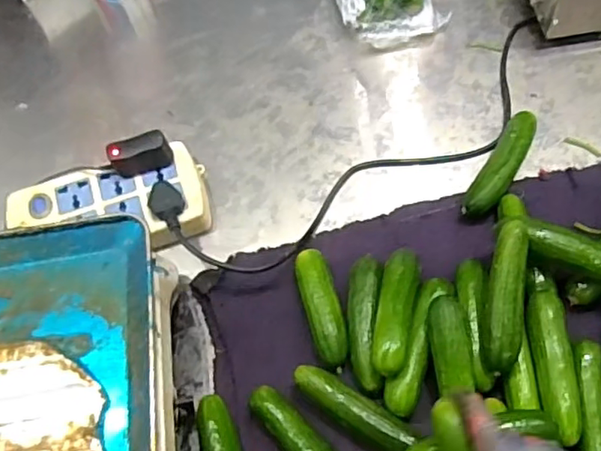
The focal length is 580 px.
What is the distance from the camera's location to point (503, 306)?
0.454m

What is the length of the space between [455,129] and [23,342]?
44.8 cm

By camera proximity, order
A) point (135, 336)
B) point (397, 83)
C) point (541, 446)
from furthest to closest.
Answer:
point (397, 83) > point (135, 336) > point (541, 446)

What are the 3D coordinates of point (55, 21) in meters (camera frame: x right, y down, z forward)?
(-0.305, -0.256, 0.805)

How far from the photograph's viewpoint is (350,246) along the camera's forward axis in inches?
22.47

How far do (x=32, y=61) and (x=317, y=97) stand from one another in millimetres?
356

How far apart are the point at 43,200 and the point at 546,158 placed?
0.506m

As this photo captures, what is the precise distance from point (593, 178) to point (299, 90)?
33.1cm

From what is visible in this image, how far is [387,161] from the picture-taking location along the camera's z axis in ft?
2.020

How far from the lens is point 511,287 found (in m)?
0.455

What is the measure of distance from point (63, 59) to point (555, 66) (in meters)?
0.586

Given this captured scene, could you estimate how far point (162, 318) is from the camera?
479 mm

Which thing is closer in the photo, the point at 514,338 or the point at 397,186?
the point at 514,338

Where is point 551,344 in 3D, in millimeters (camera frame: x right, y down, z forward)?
(205, 97, 450)

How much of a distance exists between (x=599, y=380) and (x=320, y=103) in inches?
15.86

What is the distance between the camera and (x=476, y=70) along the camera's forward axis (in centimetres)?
65.6

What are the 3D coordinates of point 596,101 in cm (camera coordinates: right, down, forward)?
(32.4, -13.6, 61.3)

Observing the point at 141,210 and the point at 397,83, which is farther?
the point at 397,83

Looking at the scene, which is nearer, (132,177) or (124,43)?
(132,177)

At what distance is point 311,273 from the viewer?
521mm

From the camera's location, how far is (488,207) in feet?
1.796

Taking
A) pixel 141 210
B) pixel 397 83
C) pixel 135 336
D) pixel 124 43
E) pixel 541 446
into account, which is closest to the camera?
pixel 541 446

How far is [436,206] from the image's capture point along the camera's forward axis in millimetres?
574
